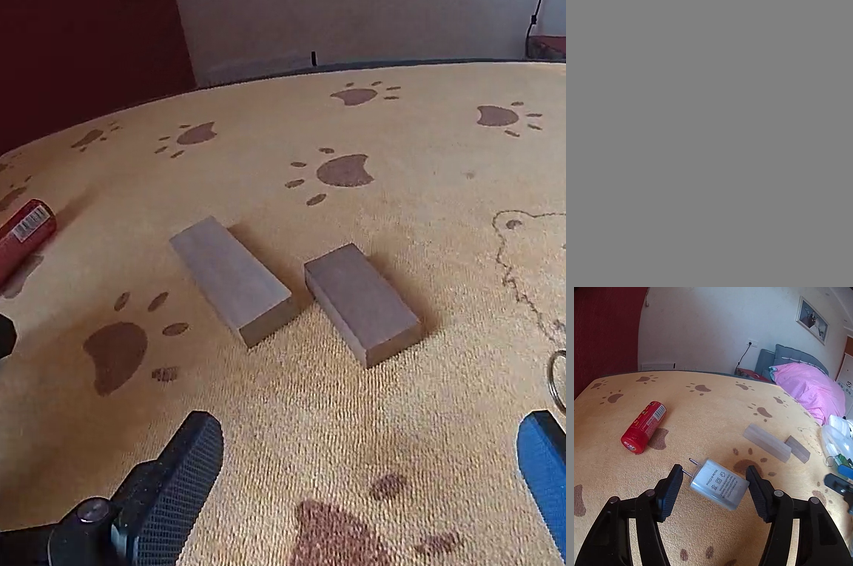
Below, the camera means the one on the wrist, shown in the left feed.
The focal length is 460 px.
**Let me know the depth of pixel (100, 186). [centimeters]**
37.0 cm

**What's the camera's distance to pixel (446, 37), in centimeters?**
138.6 cm

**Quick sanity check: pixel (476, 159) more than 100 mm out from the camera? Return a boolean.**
true

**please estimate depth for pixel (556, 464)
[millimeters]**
78 mm

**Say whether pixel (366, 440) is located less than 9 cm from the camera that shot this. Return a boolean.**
false

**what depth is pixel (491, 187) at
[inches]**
10.0 in

